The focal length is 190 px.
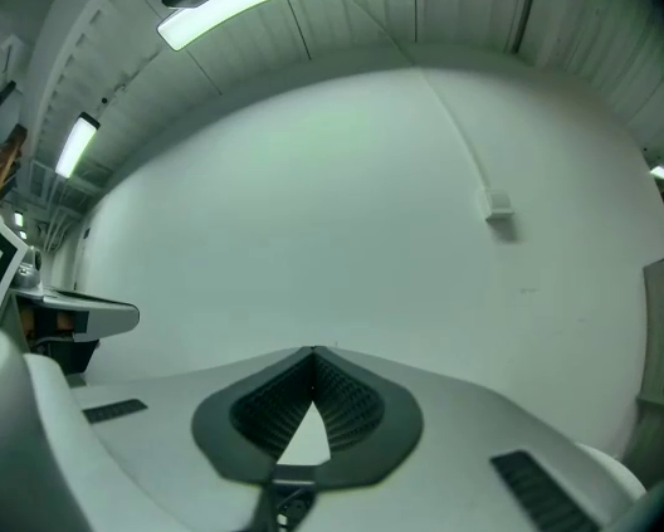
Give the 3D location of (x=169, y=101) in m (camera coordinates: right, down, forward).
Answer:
(-1.227, -1.255, 0.825)

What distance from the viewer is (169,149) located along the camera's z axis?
939mm

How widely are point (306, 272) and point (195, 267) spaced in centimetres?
49.2

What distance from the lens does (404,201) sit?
548 millimetres

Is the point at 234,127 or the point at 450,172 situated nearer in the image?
the point at 450,172

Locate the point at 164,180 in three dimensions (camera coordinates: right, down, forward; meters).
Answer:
(-1.065, -0.533, 0.865)

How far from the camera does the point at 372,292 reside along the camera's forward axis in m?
0.52

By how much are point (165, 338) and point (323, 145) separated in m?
1.07

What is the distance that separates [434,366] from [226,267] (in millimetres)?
729

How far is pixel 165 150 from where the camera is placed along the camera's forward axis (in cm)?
94.9

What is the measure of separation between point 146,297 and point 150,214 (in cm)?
52.5

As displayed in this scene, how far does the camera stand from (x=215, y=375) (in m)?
0.56

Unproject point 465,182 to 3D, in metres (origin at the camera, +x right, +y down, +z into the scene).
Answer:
(0.437, -0.256, 0.517)

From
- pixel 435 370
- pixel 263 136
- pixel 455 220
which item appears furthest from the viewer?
pixel 263 136

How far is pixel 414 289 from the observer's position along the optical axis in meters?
0.50

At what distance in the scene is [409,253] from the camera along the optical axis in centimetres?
52.1

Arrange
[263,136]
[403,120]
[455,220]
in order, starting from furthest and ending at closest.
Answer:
[263,136] > [403,120] > [455,220]

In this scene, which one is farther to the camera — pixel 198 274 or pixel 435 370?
pixel 198 274

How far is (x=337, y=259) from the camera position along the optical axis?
55.8 cm

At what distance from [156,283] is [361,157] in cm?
108.6

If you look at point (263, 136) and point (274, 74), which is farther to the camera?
point (274, 74)

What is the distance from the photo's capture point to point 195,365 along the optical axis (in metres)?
0.59

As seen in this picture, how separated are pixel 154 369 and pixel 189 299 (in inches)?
17.64
